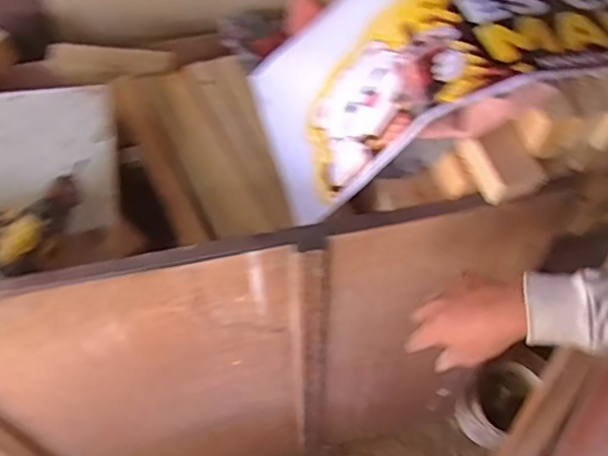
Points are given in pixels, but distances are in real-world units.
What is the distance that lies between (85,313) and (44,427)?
310mm

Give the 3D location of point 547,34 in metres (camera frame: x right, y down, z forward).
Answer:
(0.273, -0.216, 0.650)

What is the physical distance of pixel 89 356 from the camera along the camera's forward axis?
2.524ft

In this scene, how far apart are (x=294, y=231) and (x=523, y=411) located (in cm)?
104.1

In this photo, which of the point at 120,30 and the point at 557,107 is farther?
the point at 120,30

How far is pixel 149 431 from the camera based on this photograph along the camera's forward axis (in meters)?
1.046

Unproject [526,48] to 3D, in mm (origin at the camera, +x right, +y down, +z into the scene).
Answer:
(243, -194, 633)

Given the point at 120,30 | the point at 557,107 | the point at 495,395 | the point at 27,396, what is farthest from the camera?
the point at 495,395

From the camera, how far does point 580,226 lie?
3.068ft

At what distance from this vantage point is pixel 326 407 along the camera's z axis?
3.740ft

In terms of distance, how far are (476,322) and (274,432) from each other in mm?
1023

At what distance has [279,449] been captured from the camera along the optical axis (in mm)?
1474

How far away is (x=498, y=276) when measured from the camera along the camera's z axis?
821 mm

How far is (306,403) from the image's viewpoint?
1085mm

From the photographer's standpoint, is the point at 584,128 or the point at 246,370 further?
the point at 246,370

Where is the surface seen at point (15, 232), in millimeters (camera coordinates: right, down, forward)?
(-330, 6, 691)

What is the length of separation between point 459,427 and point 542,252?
87.2 centimetres

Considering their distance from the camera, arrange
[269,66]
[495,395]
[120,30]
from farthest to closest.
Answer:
[495,395] > [120,30] > [269,66]

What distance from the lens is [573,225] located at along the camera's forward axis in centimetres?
93.5

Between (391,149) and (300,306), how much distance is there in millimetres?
239

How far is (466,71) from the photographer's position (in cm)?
63.4

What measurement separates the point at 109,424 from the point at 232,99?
56.0 cm
